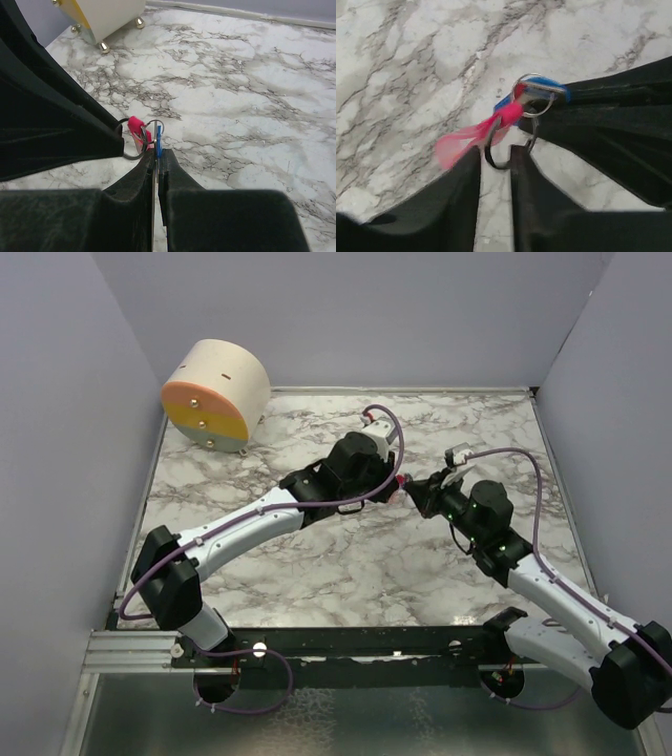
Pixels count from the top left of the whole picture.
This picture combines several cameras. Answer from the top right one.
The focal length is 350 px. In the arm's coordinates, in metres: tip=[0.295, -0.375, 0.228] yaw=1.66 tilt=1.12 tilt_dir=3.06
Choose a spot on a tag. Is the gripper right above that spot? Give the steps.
Tag: pixel (538, 85)
Spot straight below the gripper: (435, 172)
Gap right in the picture ≈ 0.015 m
Gap up in the picture ≈ 0.028 m
Picture right, in the arm's axes = (cos(yaw), sin(yaw)) = (cos(1.66), sin(1.66)) = (-0.089, 0.996)
Picture up, in the arm's axes = (-sin(yaw), cos(yaw)) = (-0.996, -0.089)
Move = gap right × picture right + gap up × picture up = 0.015 × (-0.089, 0.996) + 0.028 × (-0.996, -0.089) = (-0.029, 0.012) m
New position = tip + move = (0.295, -0.375) + (-0.029, 0.012) = (0.266, -0.363) m
Length of the move = √((-0.029)² + 0.012²) = 0.031 m
Lined up (within 0.02 m)? 0.031 ≥ 0.02, so no
